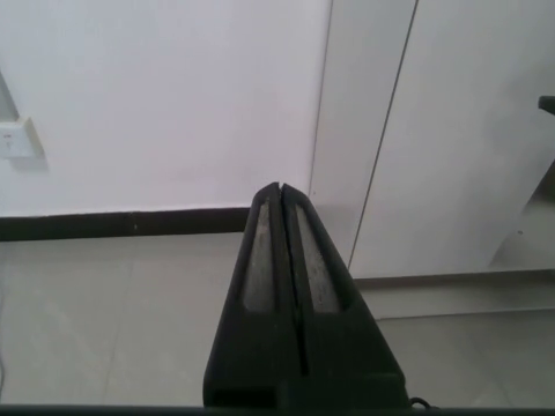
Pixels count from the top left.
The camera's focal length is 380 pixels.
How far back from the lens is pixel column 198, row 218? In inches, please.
29.1 in.
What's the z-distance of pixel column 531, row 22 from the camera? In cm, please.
37.0 cm.
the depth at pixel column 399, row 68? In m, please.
0.375 m.
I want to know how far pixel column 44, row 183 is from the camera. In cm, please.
64.8 cm.
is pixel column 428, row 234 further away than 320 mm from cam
Yes.
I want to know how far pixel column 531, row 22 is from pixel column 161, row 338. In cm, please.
64.0 cm.
